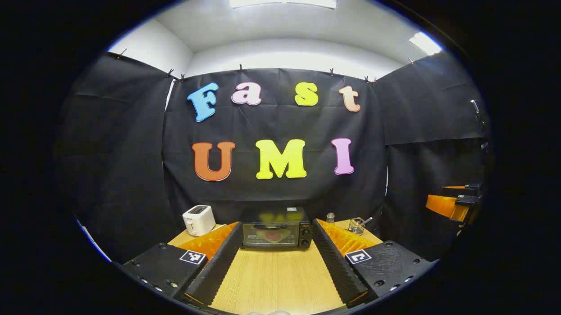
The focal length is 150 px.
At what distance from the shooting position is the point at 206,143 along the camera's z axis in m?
0.906

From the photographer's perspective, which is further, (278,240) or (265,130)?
(265,130)

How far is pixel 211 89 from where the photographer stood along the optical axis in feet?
3.069

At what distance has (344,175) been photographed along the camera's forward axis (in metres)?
0.976

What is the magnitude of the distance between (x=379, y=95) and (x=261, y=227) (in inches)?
58.26

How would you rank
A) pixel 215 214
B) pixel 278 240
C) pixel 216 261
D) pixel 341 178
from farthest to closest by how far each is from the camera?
pixel 341 178 > pixel 215 214 > pixel 278 240 > pixel 216 261

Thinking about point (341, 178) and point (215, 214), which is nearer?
point (215, 214)

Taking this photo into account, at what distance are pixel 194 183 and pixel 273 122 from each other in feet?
2.430

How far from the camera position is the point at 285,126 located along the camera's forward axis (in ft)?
3.239

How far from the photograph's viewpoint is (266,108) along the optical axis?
0.981 meters

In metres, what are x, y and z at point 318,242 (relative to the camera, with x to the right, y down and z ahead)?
(0.038, 0.095, 0.115)

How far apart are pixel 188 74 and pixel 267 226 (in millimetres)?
1539

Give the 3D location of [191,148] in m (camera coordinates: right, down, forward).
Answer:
(-0.631, -0.079, 0.886)

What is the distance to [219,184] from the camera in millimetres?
894

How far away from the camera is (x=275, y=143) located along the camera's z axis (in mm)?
975

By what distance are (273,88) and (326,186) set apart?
0.908 metres

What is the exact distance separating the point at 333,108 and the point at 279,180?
0.736 metres

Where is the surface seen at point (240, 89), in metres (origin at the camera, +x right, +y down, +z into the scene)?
(-0.307, -0.600, 0.968)

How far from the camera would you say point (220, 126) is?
0.940 metres

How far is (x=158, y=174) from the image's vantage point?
727 mm

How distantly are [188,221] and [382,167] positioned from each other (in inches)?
56.06

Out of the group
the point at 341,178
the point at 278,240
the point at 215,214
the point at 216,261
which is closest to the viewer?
the point at 216,261

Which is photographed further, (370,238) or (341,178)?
(341,178)
